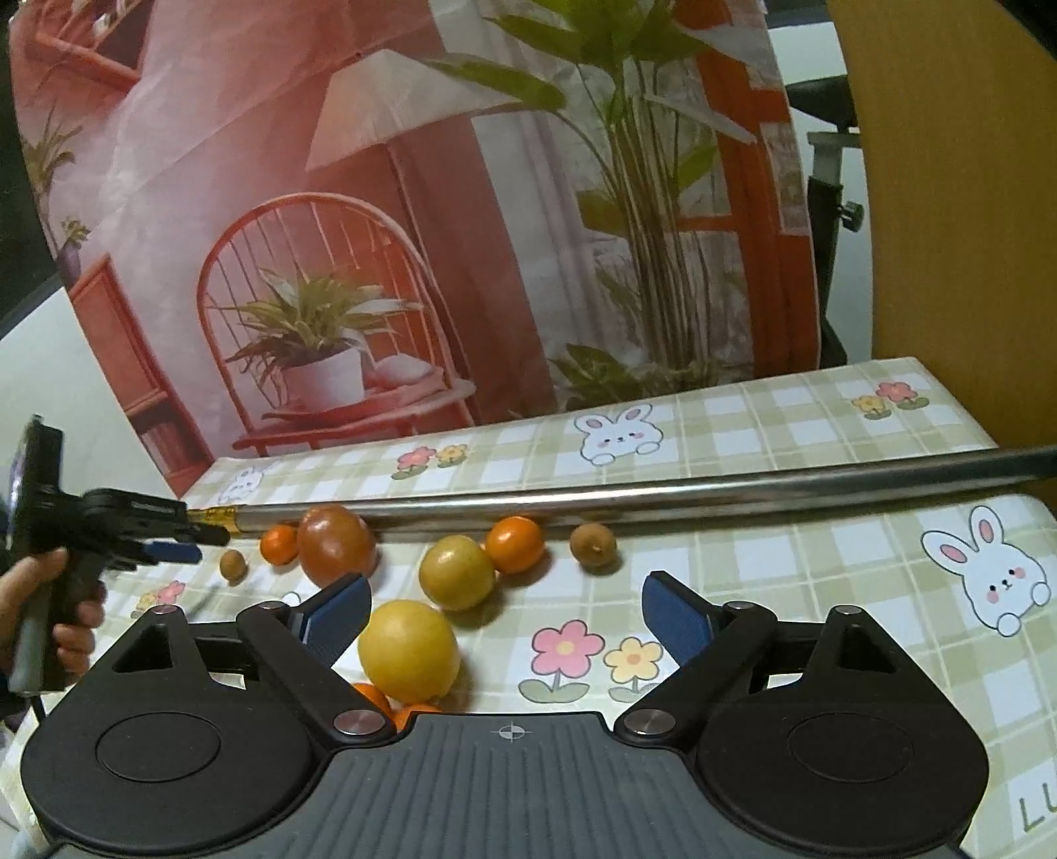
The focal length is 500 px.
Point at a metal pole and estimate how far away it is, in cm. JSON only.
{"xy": [860, 484], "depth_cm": 24.7}
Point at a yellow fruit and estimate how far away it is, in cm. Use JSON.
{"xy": [409, 651], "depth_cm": 23.1}
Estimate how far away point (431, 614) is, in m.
0.249
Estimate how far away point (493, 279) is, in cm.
59.1
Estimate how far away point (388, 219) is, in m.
0.552
